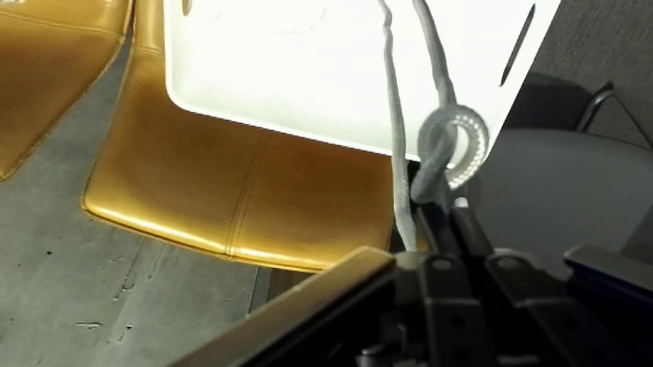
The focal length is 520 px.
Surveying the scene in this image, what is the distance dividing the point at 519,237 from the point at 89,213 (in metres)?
1.007

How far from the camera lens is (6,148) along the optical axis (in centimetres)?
57.3

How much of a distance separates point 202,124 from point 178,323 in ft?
0.818

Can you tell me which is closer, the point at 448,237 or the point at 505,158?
the point at 448,237

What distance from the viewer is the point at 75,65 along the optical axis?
669mm

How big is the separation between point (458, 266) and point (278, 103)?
557mm

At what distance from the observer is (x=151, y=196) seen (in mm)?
607

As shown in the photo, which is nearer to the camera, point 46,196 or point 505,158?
point 46,196

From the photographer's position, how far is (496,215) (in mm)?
1224

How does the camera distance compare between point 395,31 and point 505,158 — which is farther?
point 505,158

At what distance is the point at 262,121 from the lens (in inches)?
24.68

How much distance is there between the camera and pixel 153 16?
0.707 m

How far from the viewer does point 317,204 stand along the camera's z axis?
0.642 metres

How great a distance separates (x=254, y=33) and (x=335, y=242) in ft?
1.004

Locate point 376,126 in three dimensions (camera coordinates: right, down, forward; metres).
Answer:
(0.064, -0.071, 0.654)

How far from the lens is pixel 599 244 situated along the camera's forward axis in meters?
1.250

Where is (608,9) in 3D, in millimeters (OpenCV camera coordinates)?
(750, -463, 1349)

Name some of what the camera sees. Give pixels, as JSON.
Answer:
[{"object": "slender white rope", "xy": [434, 50]}]
